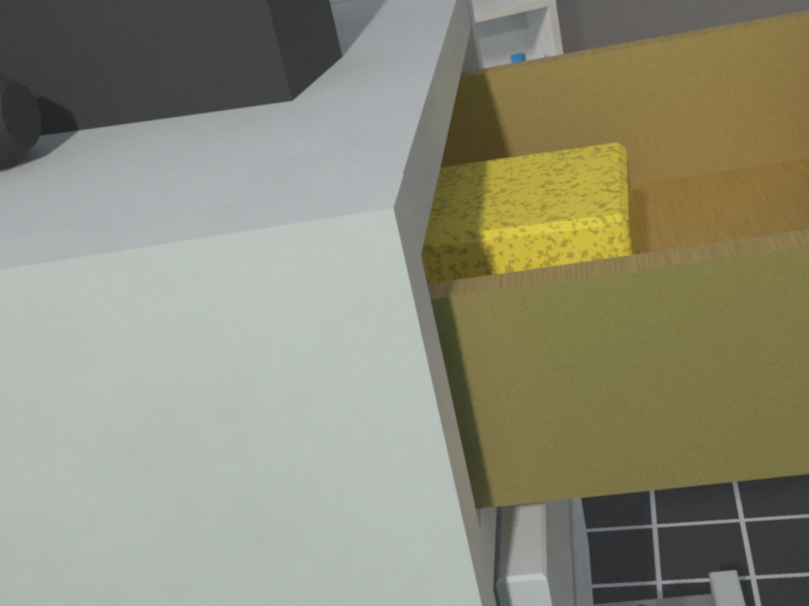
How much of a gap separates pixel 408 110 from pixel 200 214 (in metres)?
0.062

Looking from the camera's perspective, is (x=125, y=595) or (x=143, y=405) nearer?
(x=143, y=405)

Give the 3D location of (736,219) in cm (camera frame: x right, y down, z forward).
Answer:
(10.8, -2.7, 35.7)

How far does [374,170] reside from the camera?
21.2cm

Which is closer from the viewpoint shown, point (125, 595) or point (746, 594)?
point (125, 595)

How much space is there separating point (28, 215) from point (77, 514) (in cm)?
6.4

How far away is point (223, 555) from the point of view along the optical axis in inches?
8.93

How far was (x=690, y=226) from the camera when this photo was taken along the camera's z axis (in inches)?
14.13

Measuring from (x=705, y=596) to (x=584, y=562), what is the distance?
0.094 meters

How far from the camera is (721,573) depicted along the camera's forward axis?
486 millimetres

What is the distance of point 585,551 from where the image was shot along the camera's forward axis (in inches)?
17.64

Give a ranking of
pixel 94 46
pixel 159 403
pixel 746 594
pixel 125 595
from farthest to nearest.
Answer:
pixel 746 594 → pixel 94 46 → pixel 125 595 → pixel 159 403

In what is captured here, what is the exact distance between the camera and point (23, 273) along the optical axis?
20.2 centimetres

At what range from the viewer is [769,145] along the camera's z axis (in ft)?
1.285

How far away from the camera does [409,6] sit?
36.7 centimetres

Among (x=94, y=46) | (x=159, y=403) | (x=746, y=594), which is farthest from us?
(x=746, y=594)

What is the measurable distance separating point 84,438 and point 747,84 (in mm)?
268

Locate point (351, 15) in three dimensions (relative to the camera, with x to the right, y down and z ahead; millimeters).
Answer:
(-18, -99, 375)

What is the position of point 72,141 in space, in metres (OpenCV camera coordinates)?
(-0.087, -0.043, 0.288)

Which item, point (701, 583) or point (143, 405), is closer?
point (143, 405)

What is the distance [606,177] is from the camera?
30.0 centimetres

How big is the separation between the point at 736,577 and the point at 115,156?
1.133ft

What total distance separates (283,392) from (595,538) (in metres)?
0.485
